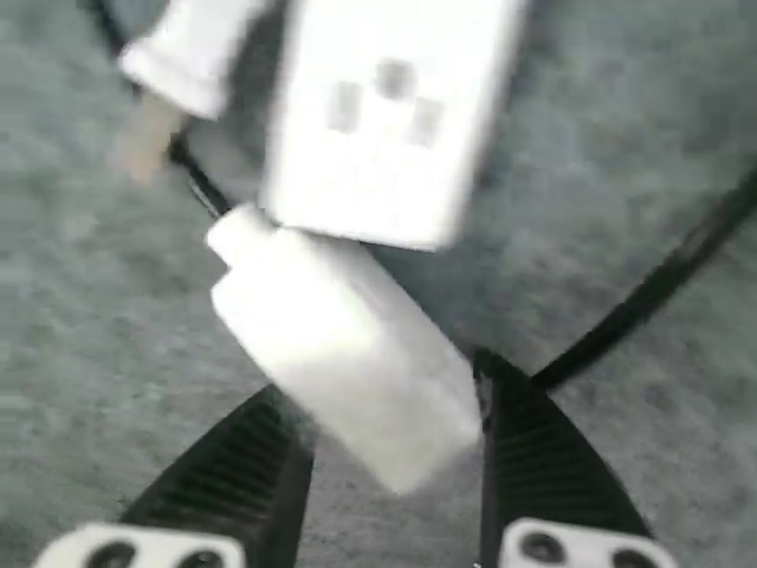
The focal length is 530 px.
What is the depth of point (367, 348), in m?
0.093
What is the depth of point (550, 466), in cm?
9.1
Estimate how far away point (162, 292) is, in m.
0.114
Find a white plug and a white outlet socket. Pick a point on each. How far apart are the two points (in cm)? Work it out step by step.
White plug: pixel (305, 301), depth ≈ 9.1 cm
White outlet socket: pixel (390, 83), depth ≈ 7.5 cm
Difference across the image ≈ 3.4 cm
Depth difference = 9.1 - 7.5 = 1.6 cm
Total distance = √(difference across the image² + depth difference²) = √(3.4² + 1.6²) = 3.8 cm
